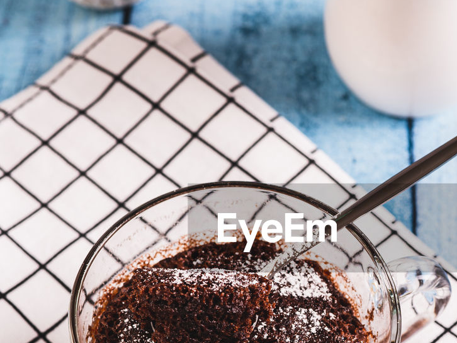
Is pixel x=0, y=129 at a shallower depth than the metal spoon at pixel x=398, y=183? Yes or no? No.
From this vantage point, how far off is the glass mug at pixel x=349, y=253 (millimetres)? 399
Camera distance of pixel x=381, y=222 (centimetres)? 44.8
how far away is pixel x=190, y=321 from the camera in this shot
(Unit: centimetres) 36.9
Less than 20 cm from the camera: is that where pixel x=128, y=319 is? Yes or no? No.
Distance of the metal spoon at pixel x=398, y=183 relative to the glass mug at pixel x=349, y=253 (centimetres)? 3.1
